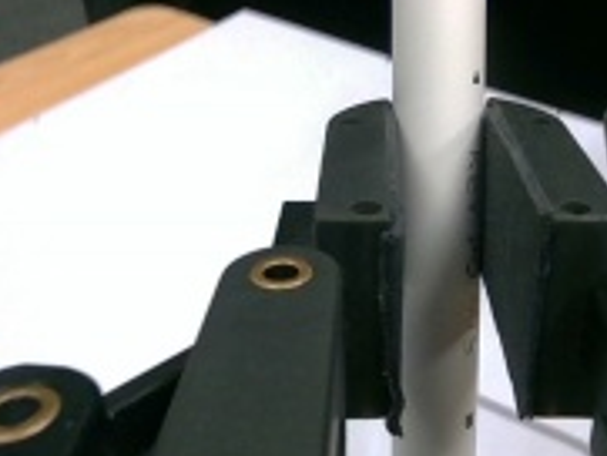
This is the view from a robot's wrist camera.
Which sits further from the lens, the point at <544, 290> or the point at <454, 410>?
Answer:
the point at <454, 410>
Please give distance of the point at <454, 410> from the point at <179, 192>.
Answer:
approx. 28.9 cm
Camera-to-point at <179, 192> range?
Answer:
approx. 38.5 cm
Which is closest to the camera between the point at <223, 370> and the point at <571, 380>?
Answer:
the point at <223, 370>
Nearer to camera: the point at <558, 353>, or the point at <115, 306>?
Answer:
the point at <558, 353>
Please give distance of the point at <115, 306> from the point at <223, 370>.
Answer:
approx. 26.7 cm
